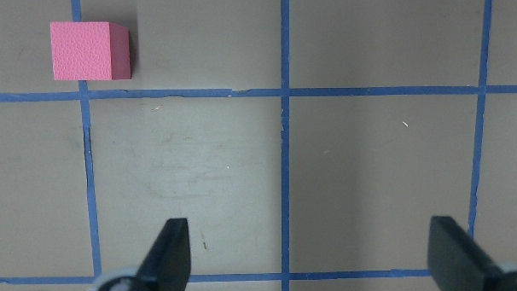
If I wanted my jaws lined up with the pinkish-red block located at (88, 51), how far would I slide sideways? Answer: Left by 21.4 cm.
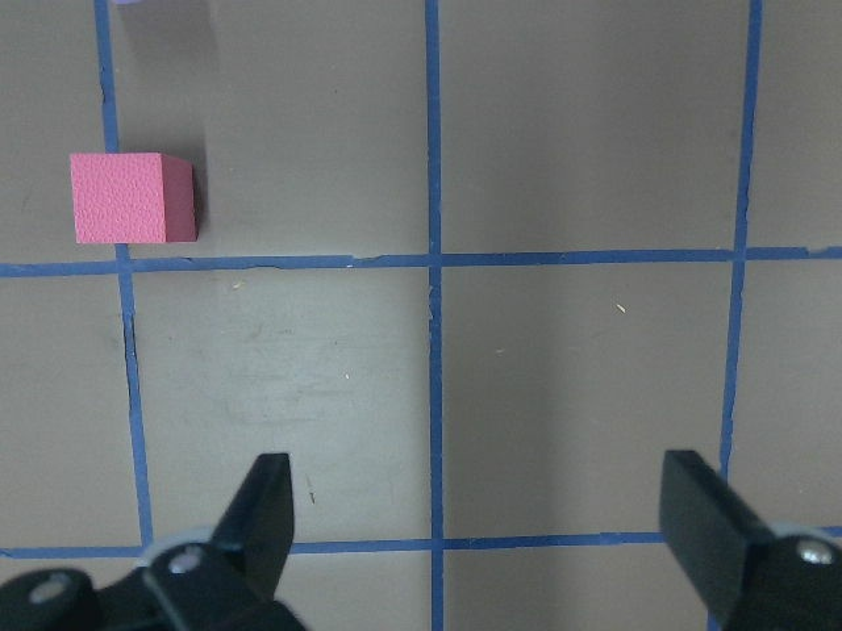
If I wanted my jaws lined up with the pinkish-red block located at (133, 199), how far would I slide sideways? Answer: Left by 21.5 cm.
